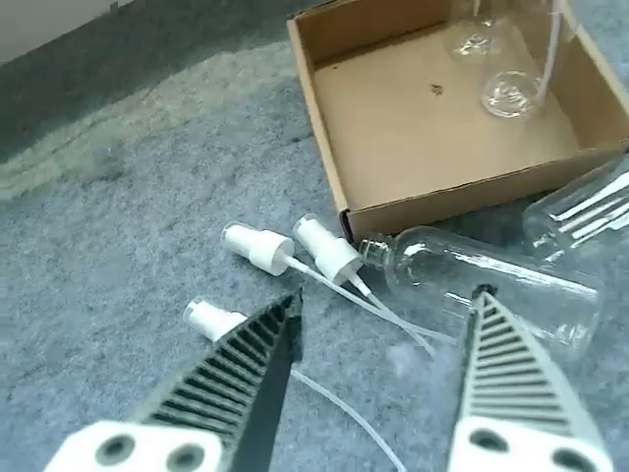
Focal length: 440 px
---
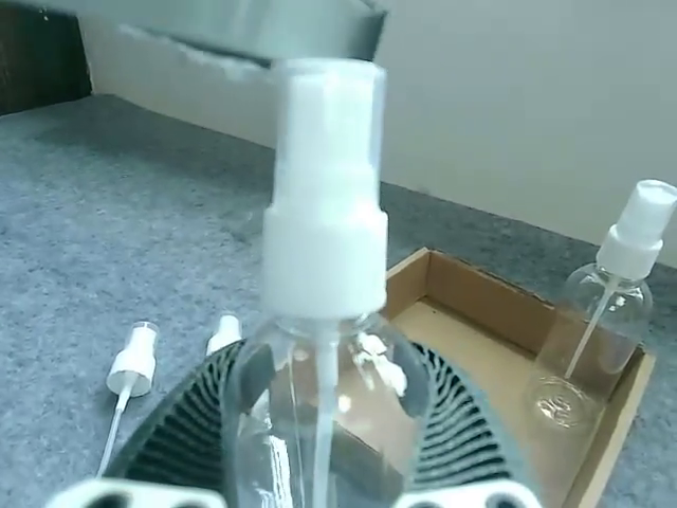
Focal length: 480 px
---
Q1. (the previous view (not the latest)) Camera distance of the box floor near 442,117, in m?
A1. 0.283 m

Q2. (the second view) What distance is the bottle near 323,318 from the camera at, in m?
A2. 0.093 m

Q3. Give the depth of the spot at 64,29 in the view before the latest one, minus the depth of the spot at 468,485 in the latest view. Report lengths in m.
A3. 0.319 m

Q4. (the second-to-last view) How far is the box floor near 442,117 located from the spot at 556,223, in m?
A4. 0.095 m

